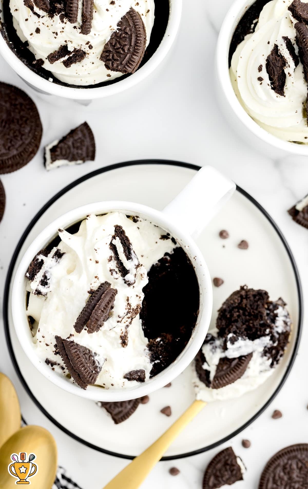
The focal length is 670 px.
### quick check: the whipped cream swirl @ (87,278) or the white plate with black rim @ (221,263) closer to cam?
the whipped cream swirl

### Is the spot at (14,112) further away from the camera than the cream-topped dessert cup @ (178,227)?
yes

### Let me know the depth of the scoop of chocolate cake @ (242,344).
roughly 34.5 cm

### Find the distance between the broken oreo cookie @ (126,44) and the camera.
roughly 29.0 cm

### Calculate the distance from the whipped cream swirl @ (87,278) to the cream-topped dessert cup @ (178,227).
roughly 4.5 cm

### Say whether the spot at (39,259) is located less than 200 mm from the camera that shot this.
no

